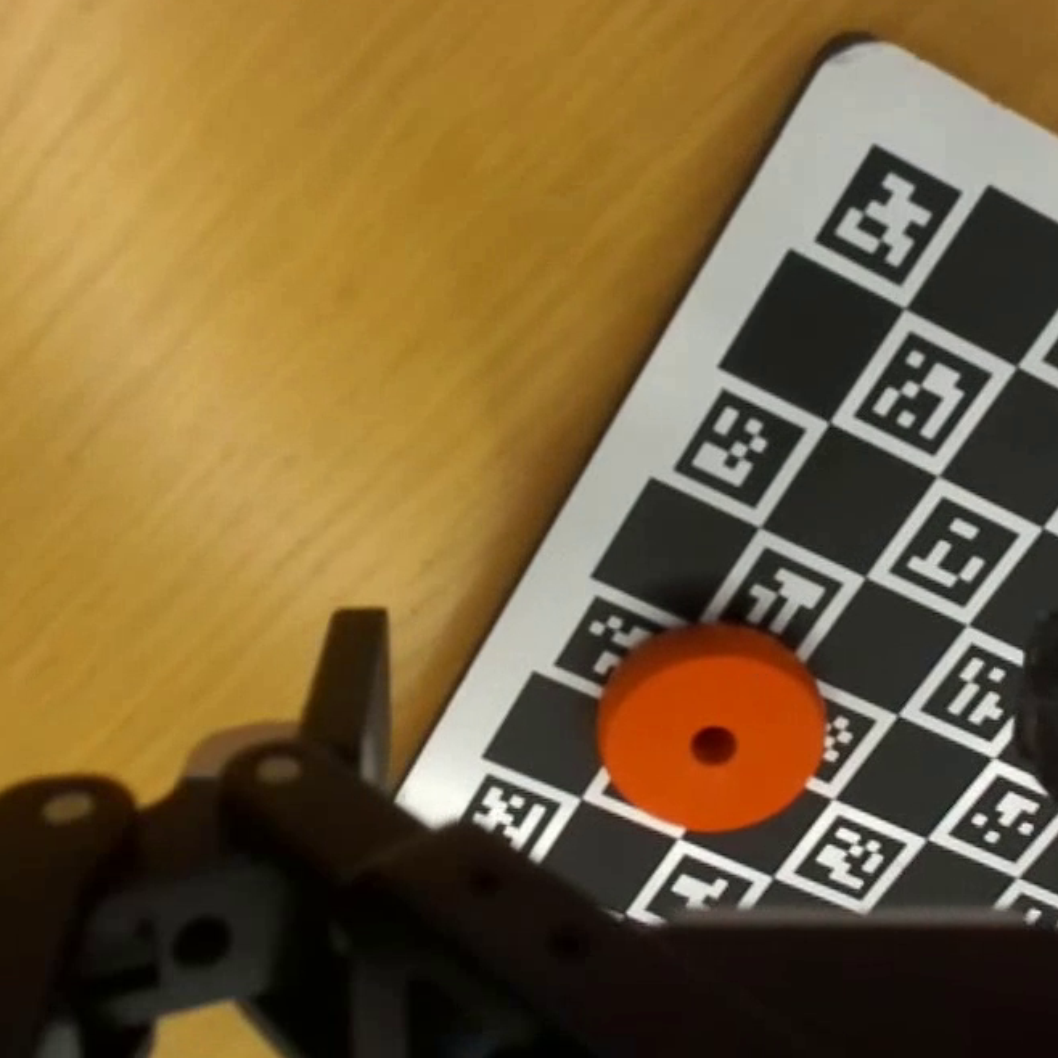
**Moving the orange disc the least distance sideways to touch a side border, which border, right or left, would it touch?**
right

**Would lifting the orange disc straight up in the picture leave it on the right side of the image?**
yes

